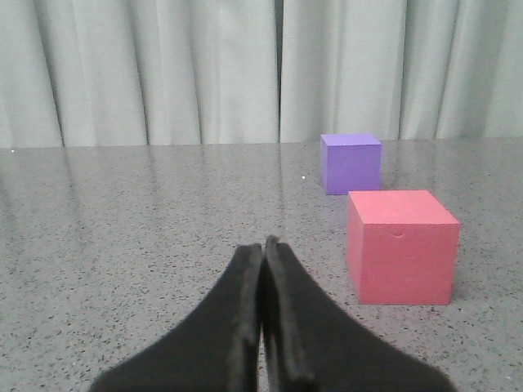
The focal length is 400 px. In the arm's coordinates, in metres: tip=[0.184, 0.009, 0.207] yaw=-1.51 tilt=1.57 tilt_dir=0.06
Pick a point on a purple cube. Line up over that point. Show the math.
Purple cube: pixel (351, 162)
Going straight down, the gripper lands: below the picture
Gap right in the picture ~ 0.106 m
Gap up in the picture ~ 0.332 m
Picture right, in the arm's axes = (cos(yaw), sin(yaw)) = (cos(-1.51), sin(-1.51)) = (0.061, -0.998)
Picture up, in the arm's axes = (-sin(yaw), cos(yaw)) = (0.998, 0.061)
Move = gap right * picture right + gap up * picture up = 0.106 * (0.061, -0.998) + 0.332 * (0.998, 0.061) = (0.338, -0.086) m
Goal = tip + move = (0.184, 0.009) + (0.338, -0.086) = (0.522, -0.077) m
Length of the move = sqrt(0.338**2 + (-0.086)**2) = 0.349 m
Already lined up (within 0.02 m)? 0.349 >= 0.02, so no
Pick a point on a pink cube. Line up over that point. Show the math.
Pink cube: pixel (400, 246)
Going straight down, the gripper lands: below the picture
Gap right in the picture ~ 0.091 m
Gap up in the picture ~ 0.130 m
Picture right, in the arm's axes = (cos(yaw), sin(yaw)) = (cos(-1.51), sin(-1.51)) = (0.061, -0.998)
Picture up, in the arm's axes = (-sin(yaw), cos(yaw)) = (0.998, 0.061)
Move = gap right * picture right + gap up * picture up = 0.091 * (0.061, -0.998) + 0.130 * (0.998, 0.061) = (0.135, -0.083) m
Goal = tip + move = (0.184, 0.009) + (0.135, -0.083) = (0.319, -0.074) m
Length of the move = sqrt(0.135**2 + (-0.083)**2) = 0.158 m
Already lined up (within 0.02 m)? 0.158 >= 0.02, so no
